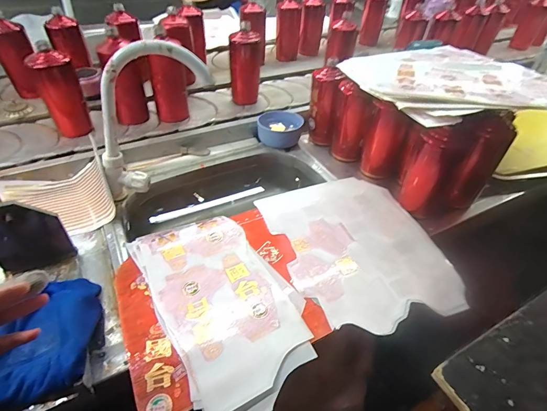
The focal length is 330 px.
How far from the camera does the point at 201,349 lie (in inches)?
16.80

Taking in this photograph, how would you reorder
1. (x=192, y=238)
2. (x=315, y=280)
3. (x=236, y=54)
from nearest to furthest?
(x=315, y=280) < (x=192, y=238) < (x=236, y=54)

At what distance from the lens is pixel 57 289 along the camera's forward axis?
0.462 m

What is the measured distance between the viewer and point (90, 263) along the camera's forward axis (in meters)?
0.527

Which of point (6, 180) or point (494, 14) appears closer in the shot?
point (6, 180)

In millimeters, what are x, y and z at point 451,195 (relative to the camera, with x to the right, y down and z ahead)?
(334, -19, 622)

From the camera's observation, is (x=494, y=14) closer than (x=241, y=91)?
No

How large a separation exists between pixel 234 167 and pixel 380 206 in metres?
0.347

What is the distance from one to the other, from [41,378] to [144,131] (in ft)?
1.843

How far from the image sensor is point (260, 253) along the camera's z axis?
0.558 m

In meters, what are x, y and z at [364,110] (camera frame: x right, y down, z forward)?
(0.190, -0.196, 0.690)

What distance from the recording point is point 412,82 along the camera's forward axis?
617mm

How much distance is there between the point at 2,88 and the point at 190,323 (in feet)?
2.493

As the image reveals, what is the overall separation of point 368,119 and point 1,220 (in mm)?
639

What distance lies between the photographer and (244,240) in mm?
579

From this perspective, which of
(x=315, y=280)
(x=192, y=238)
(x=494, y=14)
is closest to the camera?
(x=315, y=280)

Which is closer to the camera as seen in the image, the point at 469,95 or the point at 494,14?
the point at 469,95

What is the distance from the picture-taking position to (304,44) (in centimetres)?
114.8

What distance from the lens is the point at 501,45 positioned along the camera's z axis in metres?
1.333

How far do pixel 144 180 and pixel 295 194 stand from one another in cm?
29.5

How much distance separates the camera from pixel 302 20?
1.082 m

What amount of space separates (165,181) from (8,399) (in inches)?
17.80

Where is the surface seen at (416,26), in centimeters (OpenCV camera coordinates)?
(44.1, -55.3, 102.6)
